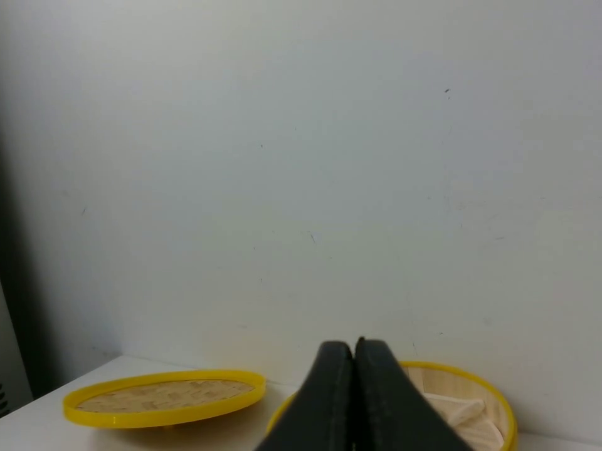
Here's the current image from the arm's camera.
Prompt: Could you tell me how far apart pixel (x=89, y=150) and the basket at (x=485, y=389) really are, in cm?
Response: 70.3cm

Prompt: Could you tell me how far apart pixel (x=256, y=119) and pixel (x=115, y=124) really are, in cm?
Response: 27.4cm

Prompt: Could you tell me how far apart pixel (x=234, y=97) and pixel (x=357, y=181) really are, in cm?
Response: 20.3cm

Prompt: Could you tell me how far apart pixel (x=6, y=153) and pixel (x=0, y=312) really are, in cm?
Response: 29.2cm

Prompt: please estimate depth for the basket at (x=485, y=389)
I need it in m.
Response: 0.620m

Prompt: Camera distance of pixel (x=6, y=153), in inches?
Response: 42.6in

